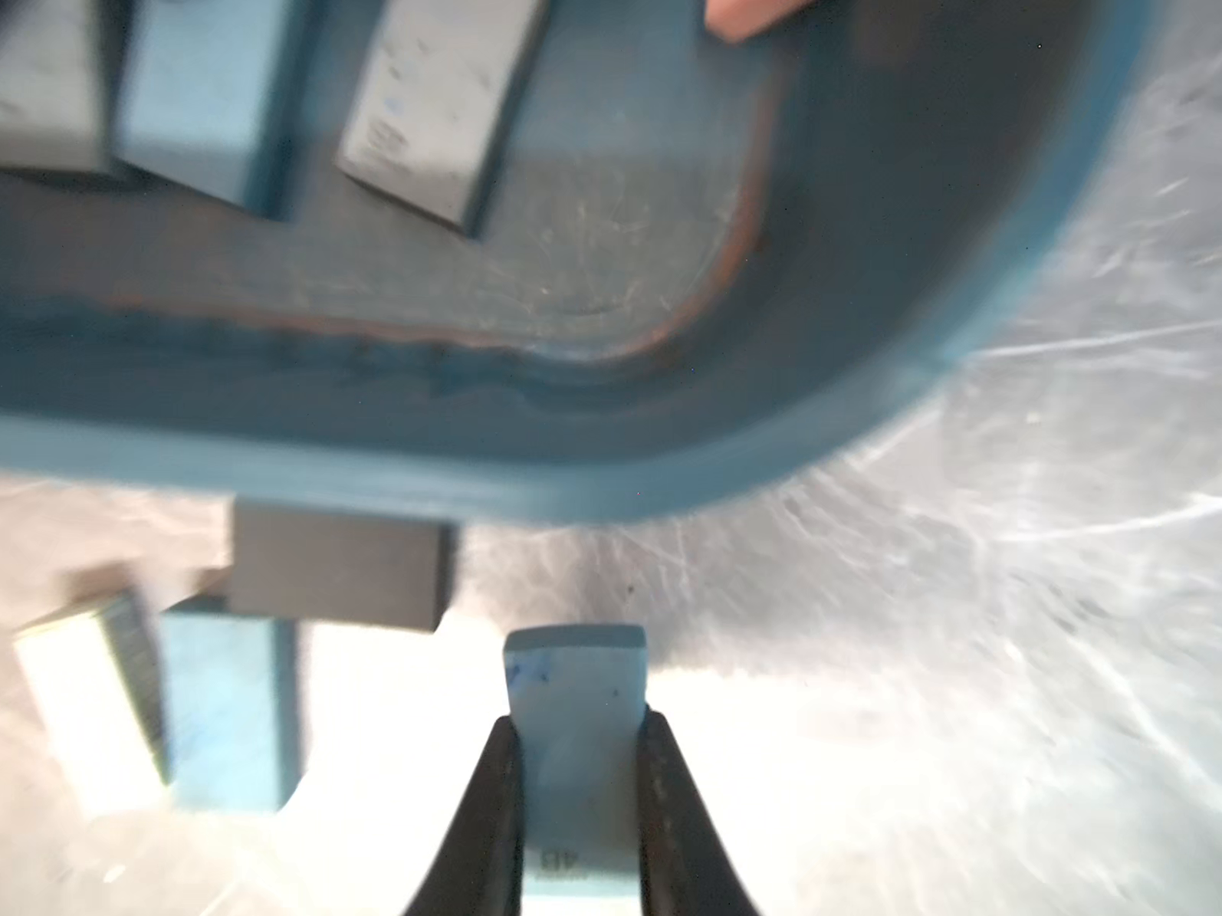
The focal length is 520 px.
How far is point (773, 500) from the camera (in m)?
0.115
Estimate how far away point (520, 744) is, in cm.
8.5
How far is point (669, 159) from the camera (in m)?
0.103
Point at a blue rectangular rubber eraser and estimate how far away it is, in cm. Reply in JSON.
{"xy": [229, 656], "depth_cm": 11.2}
